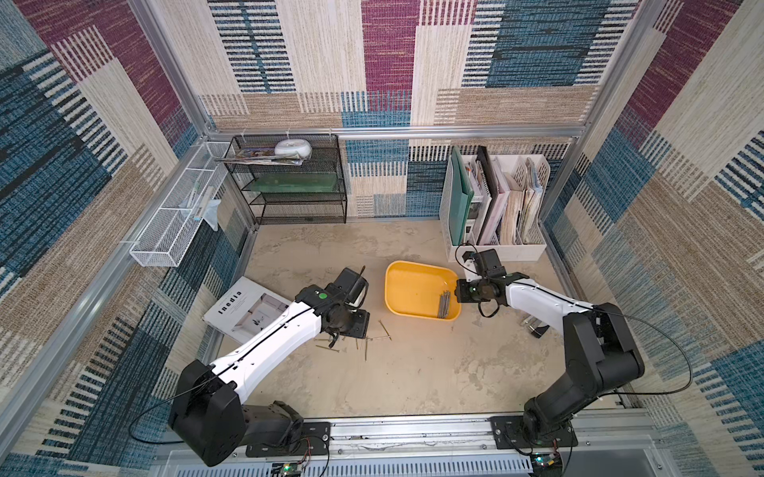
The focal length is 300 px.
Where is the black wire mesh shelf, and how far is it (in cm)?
(282, 179), 107.2 cm
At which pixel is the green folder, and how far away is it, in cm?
(462, 191), 86.8 cm
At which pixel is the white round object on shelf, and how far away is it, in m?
(302, 148), 0.897 m
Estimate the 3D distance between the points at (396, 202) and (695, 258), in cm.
86.5
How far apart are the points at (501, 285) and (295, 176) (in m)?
0.798
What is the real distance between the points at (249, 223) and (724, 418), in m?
1.447
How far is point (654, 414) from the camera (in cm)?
76.4
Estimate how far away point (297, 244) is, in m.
1.155
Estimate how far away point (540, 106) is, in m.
0.918
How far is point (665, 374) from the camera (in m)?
0.725
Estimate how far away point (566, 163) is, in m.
1.041
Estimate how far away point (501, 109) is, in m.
0.925
